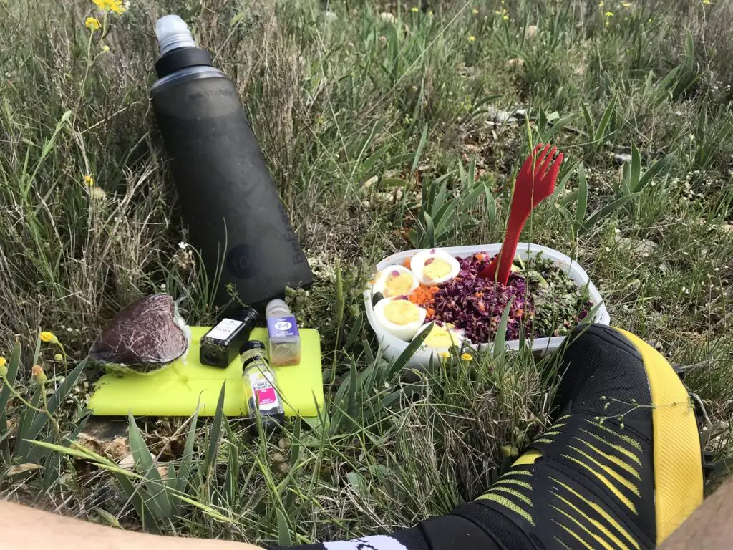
(1) Determine the length of the white plastic food container.
Solution: 8.3 in or so.
(2) Can you estimate how wide the food wrapped in plastic wrap actually is?
Solution: Around 2.3 in across.
(3) Not the length, the width: how wide is the small glass oil bottle @ (261, 385)?
Solution: 1.1 in
(4) Please, the length of the black soft water flask?
Solution: Somewhere around 10.8 in.
